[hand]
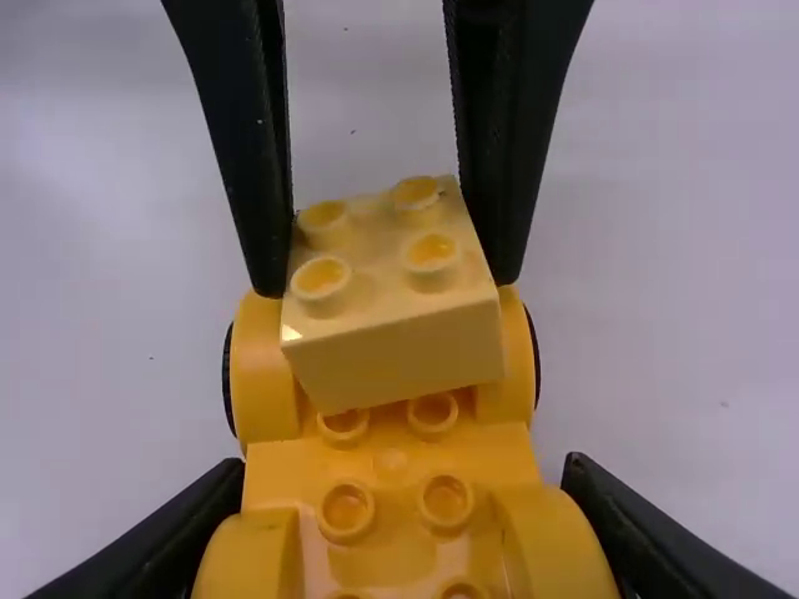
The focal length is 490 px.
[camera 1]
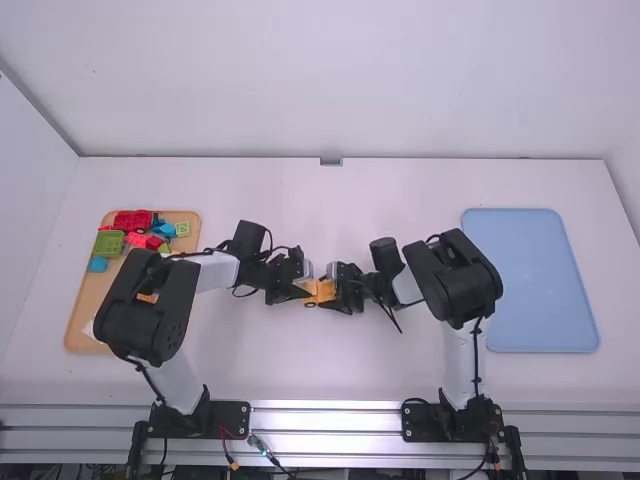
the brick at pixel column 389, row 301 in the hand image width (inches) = 1.3
